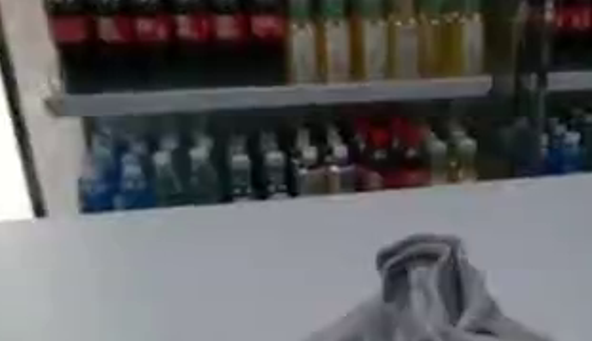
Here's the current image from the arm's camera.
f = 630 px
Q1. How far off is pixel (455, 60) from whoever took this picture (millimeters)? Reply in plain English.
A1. Along the camera's viewing axis, pixel (455, 60) is 1324 millimeters out.

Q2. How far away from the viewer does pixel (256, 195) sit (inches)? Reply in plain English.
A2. The distance between the lens and pixel (256, 195) is 55.0 inches.

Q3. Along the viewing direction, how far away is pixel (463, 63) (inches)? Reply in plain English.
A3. Pixel (463, 63) appears at a camera distance of 52.2 inches.

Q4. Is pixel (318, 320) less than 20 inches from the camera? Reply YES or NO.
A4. YES

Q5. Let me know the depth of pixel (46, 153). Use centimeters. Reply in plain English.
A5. In camera coordinates, pixel (46, 153) has a depth of 138.2 centimeters.

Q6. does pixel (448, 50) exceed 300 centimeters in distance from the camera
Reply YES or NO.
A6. NO

